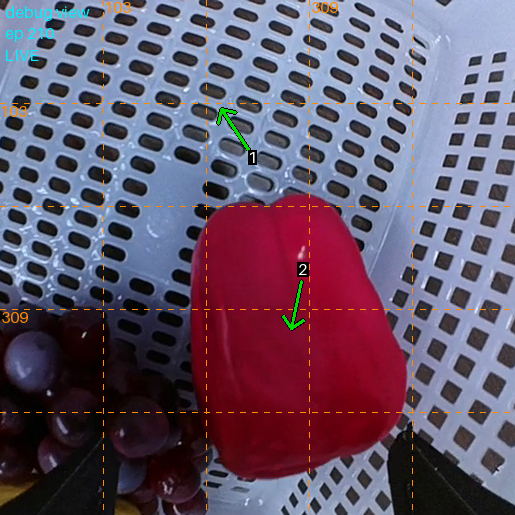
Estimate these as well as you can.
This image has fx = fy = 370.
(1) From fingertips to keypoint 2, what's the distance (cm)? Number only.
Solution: 3.8
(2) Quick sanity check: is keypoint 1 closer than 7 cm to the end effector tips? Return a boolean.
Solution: False
